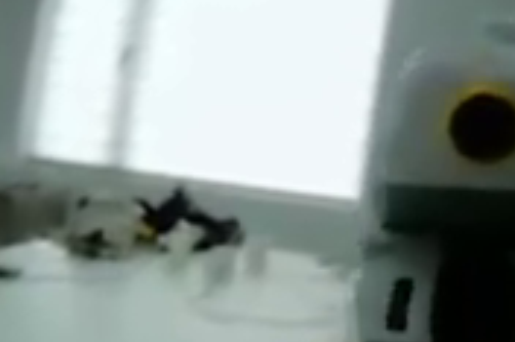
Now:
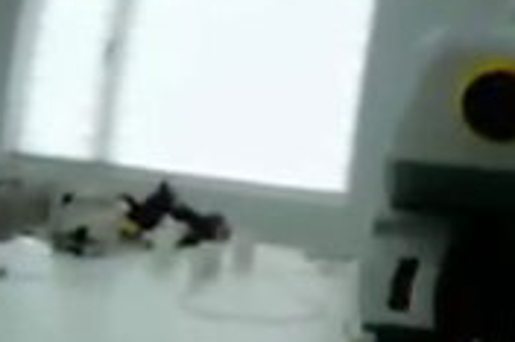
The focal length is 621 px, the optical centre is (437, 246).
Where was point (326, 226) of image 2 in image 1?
[338, 232]
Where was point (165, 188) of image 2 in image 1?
[180, 193]
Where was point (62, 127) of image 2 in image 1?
[79, 132]
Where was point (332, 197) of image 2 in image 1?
[344, 203]
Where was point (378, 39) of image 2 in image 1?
[393, 46]
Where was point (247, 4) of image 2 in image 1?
[262, 11]
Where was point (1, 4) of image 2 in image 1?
[18, 9]
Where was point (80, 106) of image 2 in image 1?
[97, 112]
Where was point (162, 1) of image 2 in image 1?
[178, 8]
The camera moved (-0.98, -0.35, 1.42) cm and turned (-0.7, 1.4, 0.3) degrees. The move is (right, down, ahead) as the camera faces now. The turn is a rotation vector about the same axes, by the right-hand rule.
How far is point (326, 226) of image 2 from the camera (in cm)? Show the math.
Match in image 1: (338, 232)
Lens distortion: small
With the camera's turn undone = (338, 232) rotated by (0.7, -1.4, -0.3) degrees = (322, 225)
Disparity in x = 322 - 326 = -4 px, too small to triangulate
Estimated depth: about 249.3 cm
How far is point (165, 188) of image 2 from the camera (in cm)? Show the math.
Match in image 1: (180, 193)
Lens distortion: too large to triangulate
Estimated depth: about 185.8 cm
